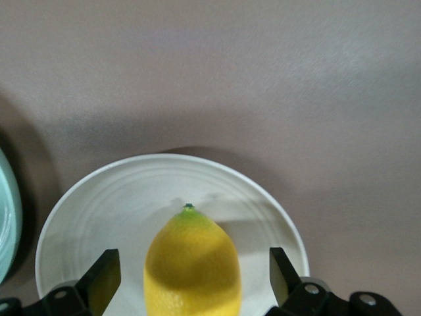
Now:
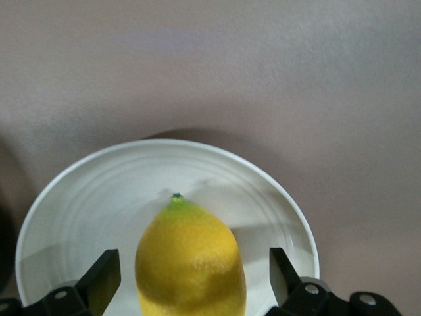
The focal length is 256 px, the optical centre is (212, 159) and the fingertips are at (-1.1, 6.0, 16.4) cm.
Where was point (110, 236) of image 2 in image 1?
[123, 234]
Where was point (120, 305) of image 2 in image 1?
[124, 301]
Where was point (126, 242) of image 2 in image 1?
[137, 242]
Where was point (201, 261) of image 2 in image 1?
[207, 266]
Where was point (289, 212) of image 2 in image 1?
[285, 231]
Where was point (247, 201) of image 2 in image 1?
[250, 217]
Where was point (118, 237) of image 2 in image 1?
[130, 236]
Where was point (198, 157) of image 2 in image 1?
[210, 173]
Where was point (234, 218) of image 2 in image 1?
[236, 232]
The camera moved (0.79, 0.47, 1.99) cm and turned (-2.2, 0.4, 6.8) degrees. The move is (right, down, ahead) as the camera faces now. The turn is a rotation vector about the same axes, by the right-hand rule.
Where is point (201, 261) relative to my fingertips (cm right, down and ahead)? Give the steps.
In image 1: (207, 266)
Lens distortion: small
Corrected for the turn = (207, 266) rotated by (2.2, -0.4, -6.8) degrees = (217, 255)
Disparity in x = 217 - 201 = 16 px
Pixels from centre = 217 - 212 = 5 px
Depth = (focal length · move right - pixels from centre · move ahead) / disparity = (256 · 0.79 - 5 · 1.99) / 16 = (202.24 - 9.95) / 16 = 192.29 / 16 = 12.0 cm
Right of the camera = (x - centre x) · depth / focal length = (201 - 212) · 12.0 / 256 = -0.5 cm
Down from the camera = (y - centre y) · depth / focal length = (261 - 159) · 12.0 / 256 = 4.8 cm
Offset = (right, down, depth) - fingertips = (-0.5, 4.8, 12.0) - (-1.1, 6.0, 16.4) = (0.6, -1.2, -4.4) cm
Would closing now pinch that exact spot? maybe
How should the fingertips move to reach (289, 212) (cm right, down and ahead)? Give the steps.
In image 1: (285, 231)
Lens distortion: small
Corrected for the turn = (285, 231) rotated by (2.2, -0.4, -6.8) degrees = (290, 211)
Disparity in x = 290 - 289 = 1 px, too small to triangulate
Estimated depth ≈ 16.5 cm
Right of the camera = (x - centre x) · depth / focal length = (289 - 212) · 16.5 / 256 = 5.0 cm
Down from the camera = (y - centre y) · depth / focal length = (212 - 159) · 16.5 / 256 = 3.4 cm
Offset = (right, down, depth) - fingertips = (5.0, 3.4, 16.5) - (-1.1, 6.0, 16.4) = (6.1, -2.6, 0.1) cm
Would closing now pinch that exact spot? no
